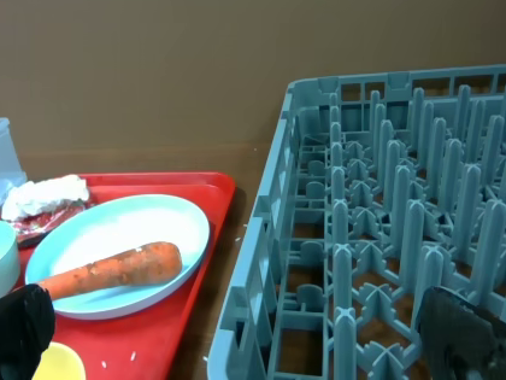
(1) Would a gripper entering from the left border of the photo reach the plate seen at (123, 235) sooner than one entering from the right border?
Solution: Yes
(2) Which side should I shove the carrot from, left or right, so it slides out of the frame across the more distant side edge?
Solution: Left
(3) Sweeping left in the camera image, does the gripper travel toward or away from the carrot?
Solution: Toward
